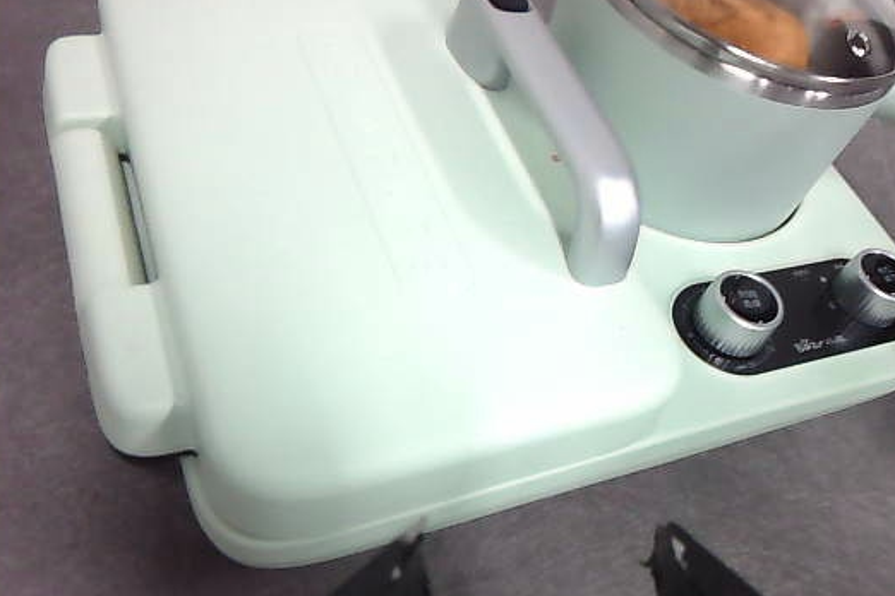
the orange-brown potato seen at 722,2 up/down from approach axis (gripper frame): Up by 10 centimeters.
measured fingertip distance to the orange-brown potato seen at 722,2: 30 centimeters.
